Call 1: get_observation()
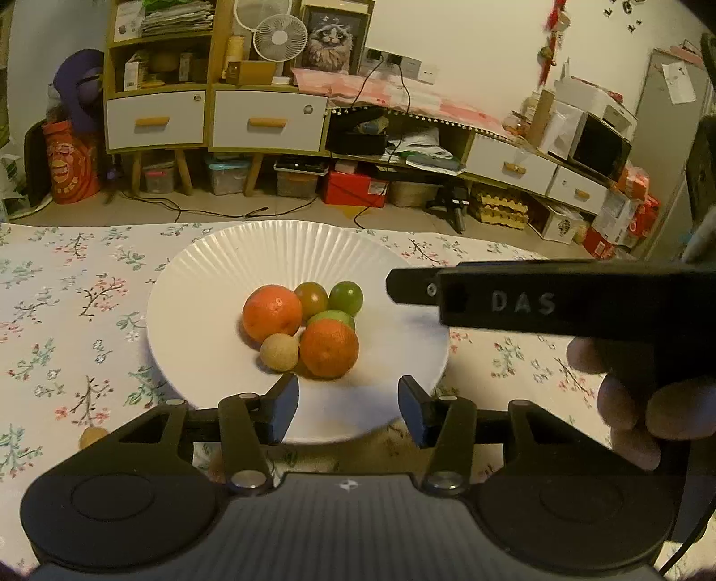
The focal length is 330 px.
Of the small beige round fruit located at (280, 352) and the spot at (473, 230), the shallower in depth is the small beige round fruit located at (280, 352).
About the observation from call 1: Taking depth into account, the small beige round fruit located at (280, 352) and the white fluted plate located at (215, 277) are 9.2 centimetres apart.
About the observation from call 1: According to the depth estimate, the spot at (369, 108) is 94.4 centimetres from the camera.
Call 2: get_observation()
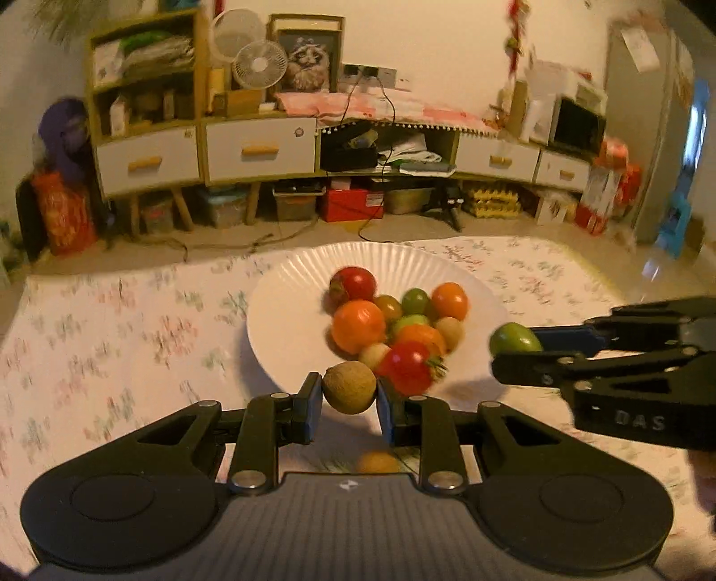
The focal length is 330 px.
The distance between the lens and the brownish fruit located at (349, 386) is 13.9 centimetres.
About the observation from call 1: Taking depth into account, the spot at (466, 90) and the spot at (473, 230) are 63.6 centimetres apart.
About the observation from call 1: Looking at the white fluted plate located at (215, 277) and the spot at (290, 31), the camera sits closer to the white fluted plate located at (215, 277).
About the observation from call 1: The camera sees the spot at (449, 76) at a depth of 111.3 centimetres.
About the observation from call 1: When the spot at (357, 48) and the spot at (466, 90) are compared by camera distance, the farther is the spot at (466, 90).
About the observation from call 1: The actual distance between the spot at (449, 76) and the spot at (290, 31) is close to 68.8 centimetres.
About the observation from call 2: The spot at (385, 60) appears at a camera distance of 109.1 centimetres.
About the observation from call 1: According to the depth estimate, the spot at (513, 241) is 127.7 centimetres from the camera.
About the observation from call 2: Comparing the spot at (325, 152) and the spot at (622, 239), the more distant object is the spot at (622, 239).
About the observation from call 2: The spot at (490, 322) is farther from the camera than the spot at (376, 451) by 6.0 centimetres.
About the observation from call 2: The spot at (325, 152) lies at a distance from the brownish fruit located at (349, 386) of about 105.7 centimetres.
